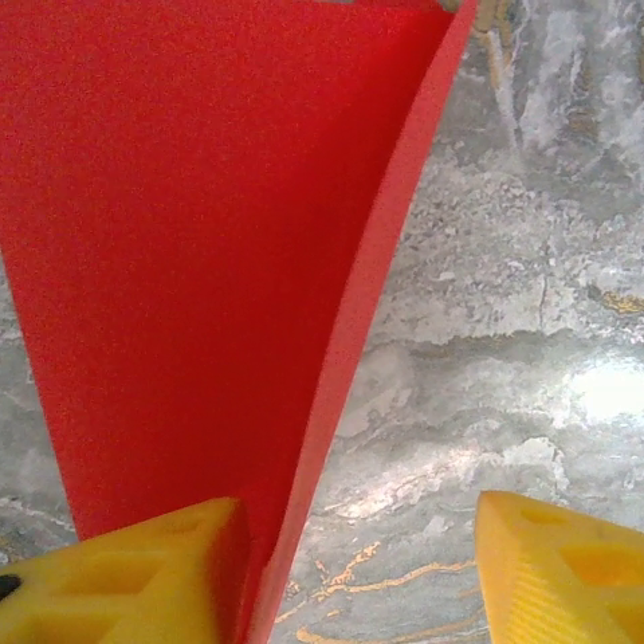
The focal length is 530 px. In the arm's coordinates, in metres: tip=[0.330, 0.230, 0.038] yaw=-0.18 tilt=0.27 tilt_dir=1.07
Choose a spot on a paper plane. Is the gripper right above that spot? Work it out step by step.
Paper plane: at (183, 242)
Where the gripper would land: (354, 463)
Gap right in the image ≈ -0.032 m
Gap up in the image ≈ 0.049 m
Image right, in the arm's axes = (cos(yaw), sin(yaw)) = (cos(-0.18), sin(-0.18)) = (0.984, -0.179)
Image up, in the arm's axes = (-sin(yaw), cos(yaw)) = (0.179, 0.984)
Move = gap right * image right + gap up * image up = -0.032 * (0.984, -0.179) + 0.049 * (0.179, 0.984) = (-0.023, 0.054) m
Goal = tip + move = (0.330, 0.230) + (-0.023, 0.054) = (0.307, 0.284) m
Distance to move = sqrt((-0.023)^2 + 0.054^2) = 0.059 m
Lined up (within 0.02 m)? 0.059 >= 0.02, so no
